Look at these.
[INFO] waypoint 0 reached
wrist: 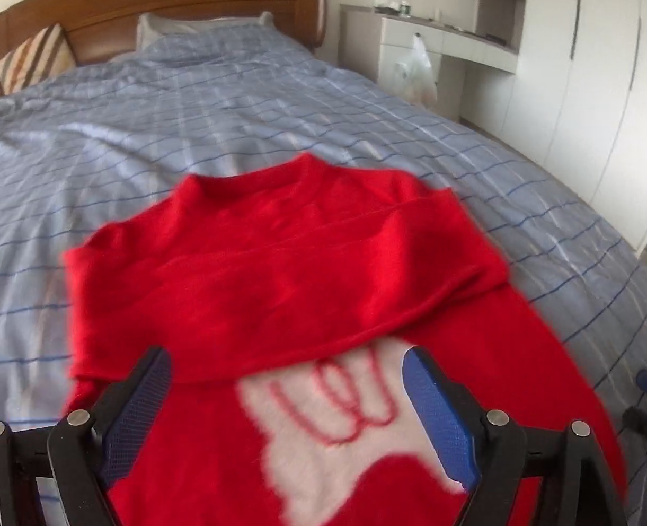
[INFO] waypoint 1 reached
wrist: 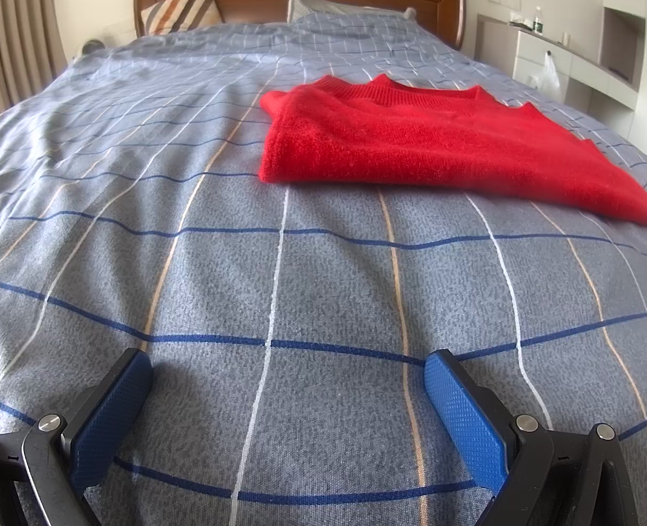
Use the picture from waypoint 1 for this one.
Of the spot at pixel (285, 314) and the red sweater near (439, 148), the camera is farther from the red sweater near (439, 148).
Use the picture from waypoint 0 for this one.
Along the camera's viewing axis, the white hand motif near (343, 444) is 6.2 inches out.
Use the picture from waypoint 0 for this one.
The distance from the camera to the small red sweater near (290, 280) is 9.4 inches.
